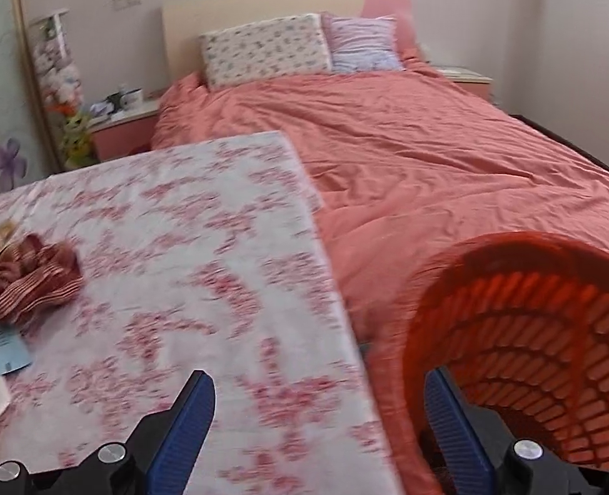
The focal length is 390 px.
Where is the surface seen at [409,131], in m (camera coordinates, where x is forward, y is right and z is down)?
(1.225, 0.347, -0.394)

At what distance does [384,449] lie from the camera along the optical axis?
14.9cm

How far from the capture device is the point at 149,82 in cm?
203.0

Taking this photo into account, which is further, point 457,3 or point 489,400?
point 457,3

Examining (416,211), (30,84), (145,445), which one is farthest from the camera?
(30,84)

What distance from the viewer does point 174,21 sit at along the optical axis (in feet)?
5.915

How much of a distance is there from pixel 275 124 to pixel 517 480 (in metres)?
1.359

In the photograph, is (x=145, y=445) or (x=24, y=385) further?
(x=24, y=385)

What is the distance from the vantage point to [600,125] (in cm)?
193.2

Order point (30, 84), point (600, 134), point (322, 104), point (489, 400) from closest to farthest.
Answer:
point (489, 400) → point (322, 104) → point (30, 84) → point (600, 134)

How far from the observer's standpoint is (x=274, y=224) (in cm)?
29.9

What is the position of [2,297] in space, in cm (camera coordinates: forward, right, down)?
(19.1, -19.5, 2.7)

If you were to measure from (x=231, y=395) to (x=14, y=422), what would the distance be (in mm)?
137

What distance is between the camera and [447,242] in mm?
667

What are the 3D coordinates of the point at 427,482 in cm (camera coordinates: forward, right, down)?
(14.1, 5.4, 10.3)

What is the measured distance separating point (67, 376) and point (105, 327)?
4.2 centimetres

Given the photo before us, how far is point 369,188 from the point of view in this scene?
870 mm

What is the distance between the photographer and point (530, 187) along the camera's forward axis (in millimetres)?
878

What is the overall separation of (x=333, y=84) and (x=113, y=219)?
5.440 ft

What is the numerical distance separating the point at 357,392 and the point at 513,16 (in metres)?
3.155

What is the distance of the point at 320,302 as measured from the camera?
0.226 metres

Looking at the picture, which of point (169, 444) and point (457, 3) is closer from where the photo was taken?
point (169, 444)

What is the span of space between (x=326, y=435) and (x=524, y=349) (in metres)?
0.269
